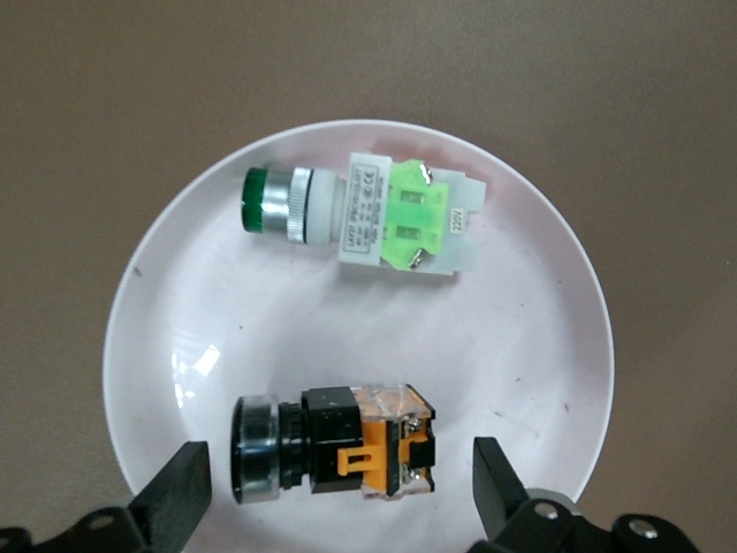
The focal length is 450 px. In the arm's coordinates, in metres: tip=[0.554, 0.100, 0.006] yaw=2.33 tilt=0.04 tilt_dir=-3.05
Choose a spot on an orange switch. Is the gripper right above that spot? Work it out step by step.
Orange switch: pixel (334, 442)
Spot straight below the gripper: (344, 450)
Offset right in the picture: about -0.002 m
Offset up in the picture: about 0.013 m
Picture right, in the arm's axes = (cos(yaw), sin(yaw)) = (cos(2.33), sin(2.33)) = (-0.688, 0.725)
Picture up, in the arm's axes = (-sin(yaw), cos(yaw)) = (-0.725, -0.688)
Move = offset right * picture right + offset up * picture up = -0.002 * (-0.688, 0.725) + 0.013 * (-0.725, -0.688) = (-0.008, -0.010) m
New position = tip + move = (0.554, 0.100) + (-0.008, -0.010) = (0.546, 0.090) m
Length of the move = sqrt((-0.008)^2 + (-0.010)^2) = 0.013 m
Lined up (within 0.02 m)? 0.013 < 0.02, so yes
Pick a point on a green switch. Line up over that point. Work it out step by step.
Green switch: pixel (363, 216)
Spot straight below the gripper: (344, 450)
Offset right in the picture: about 0.008 m
Offset up in the picture: about 0.086 m
Picture right, in the arm's axes = (cos(yaw), sin(yaw)) = (cos(2.33), sin(2.33)) = (-0.688, 0.725)
Picture up, in the arm's axes = (-sin(yaw), cos(yaw)) = (-0.725, -0.688)
Move = offset right * picture right + offset up * picture up = 0.008 * (-0.688, 0.725) + 0.086 * (-0.725, -0.688) = (-0.068, -0.053) m
New position = tip + move = (0.554, 0.100) + (-0.068, -0.053) = (0.486, 0.047) m
Length of the move = sqrt((-0.068)^2 + (-0.053)^2) = 0.086 m
Lined up to begin with (within 0.02 m)? 0.086 >= 0.02, so no
